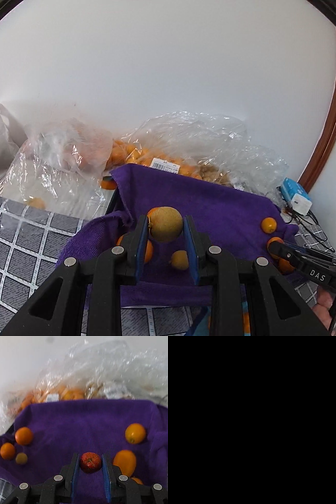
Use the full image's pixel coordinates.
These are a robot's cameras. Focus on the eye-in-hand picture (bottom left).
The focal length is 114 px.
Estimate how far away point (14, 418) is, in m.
0.290
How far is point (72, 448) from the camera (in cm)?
19.9
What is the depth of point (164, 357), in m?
0.188
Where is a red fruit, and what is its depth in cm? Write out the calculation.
Location: (90, 462)
Endpoints: (90, 452), (90, 473)
Size in the image = 473 - 452 = 21 px
True size ~ 2.1 cm
Distance from the camera = focal length * true size / size in the image = 114 * 2.1 / 21 = 11.4 cm
